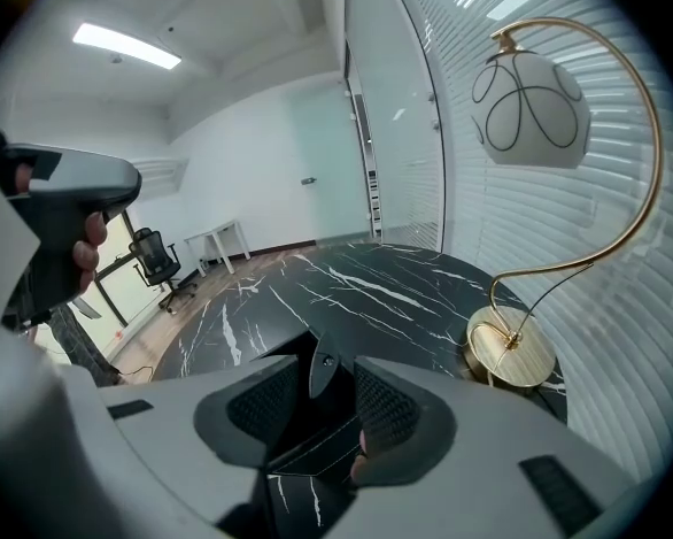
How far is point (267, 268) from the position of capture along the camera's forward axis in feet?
1.95

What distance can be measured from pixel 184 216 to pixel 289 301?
3688mm

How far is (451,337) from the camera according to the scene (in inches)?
9.73

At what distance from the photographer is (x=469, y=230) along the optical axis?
47.0 centimetres

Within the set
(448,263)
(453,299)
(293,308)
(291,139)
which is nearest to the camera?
(453,299)

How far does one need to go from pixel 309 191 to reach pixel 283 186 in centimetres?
40.8

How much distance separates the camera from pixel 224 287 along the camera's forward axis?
7.005ft

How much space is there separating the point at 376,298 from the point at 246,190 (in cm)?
285.7

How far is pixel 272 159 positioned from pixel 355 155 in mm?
1182

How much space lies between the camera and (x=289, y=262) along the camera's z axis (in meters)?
0.60

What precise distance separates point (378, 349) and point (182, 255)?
3.69 meters

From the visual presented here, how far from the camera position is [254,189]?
2.40 metres

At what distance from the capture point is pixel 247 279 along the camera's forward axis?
54.5cm

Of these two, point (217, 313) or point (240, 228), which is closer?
point (217, 313)

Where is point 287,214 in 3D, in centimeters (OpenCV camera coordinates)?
(-76.2, -87.3, 259.9)

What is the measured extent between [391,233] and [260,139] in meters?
2.30

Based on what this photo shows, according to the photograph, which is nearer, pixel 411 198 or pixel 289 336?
pixel 289 336

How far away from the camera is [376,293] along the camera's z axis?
1.247 feet

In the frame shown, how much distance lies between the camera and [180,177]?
2.24m

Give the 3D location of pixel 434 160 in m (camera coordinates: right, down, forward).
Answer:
(0.351, -0.387, 0.517)

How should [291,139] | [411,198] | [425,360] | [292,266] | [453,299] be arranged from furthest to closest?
[291,139]
[411,198]
[292,266]
[453,299]
[425,360]

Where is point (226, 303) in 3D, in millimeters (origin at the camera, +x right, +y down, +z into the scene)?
(-313, 98, 437)

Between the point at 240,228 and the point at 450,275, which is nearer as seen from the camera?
the point at 450,275
